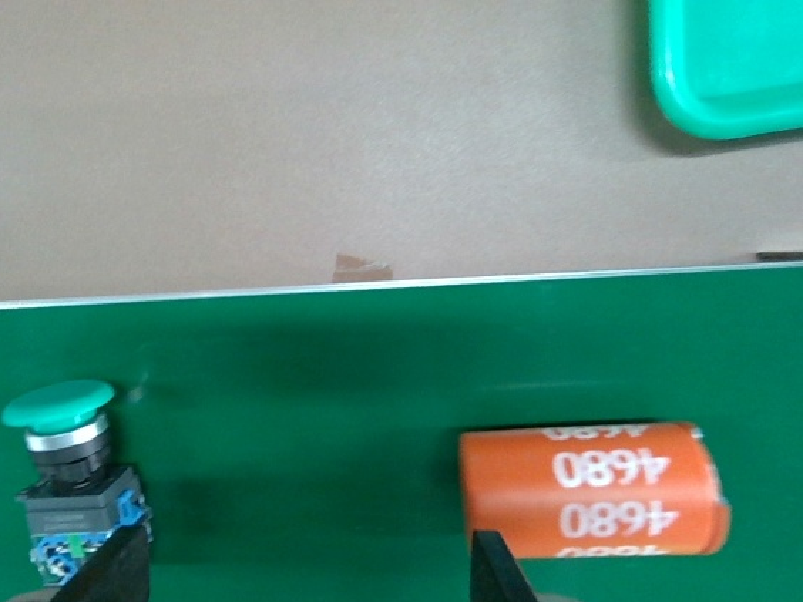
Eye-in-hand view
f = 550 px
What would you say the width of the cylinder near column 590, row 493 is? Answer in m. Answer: 0.044
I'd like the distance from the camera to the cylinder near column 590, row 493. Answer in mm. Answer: 182
